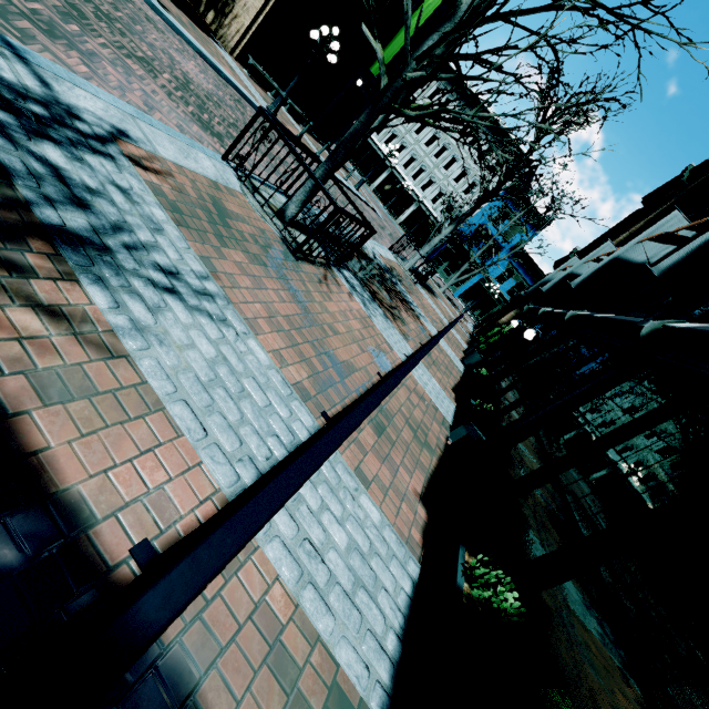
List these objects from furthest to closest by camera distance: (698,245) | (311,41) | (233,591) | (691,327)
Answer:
(311,41) > (698,245) > (691,327) > (233,591)

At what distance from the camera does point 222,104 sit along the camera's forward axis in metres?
8.96

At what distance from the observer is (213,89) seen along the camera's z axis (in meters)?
9.28

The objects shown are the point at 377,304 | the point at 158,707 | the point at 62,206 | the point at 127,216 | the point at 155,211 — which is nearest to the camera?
the point at 158,707

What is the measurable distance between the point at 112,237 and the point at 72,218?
251mm

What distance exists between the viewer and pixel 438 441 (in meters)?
5.57

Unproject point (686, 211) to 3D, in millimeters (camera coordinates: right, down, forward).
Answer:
(14149, -6118, 15117)

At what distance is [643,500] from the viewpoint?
318cm

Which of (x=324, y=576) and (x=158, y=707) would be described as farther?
(x=324, y=576)

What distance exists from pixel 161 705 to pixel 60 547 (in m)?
0.71

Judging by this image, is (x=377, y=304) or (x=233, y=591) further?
(x=377, y=304)

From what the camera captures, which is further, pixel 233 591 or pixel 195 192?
pixel 195 192

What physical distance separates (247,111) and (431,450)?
11764 millimetres

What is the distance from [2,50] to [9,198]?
202 cm

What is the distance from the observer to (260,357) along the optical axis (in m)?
3.20

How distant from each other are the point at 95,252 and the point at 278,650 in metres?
2.69

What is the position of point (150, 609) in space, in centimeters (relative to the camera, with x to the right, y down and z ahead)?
(-34, 43, 59)

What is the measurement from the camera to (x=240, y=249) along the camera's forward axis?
4.31m

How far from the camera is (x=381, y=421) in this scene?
14.4 ft

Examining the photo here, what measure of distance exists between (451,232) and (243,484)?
16.3 meters

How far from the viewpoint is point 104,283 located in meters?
2.34

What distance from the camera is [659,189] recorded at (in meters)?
23.7

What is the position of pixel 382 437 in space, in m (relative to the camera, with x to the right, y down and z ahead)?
(0.33, 0.96, 4.14)
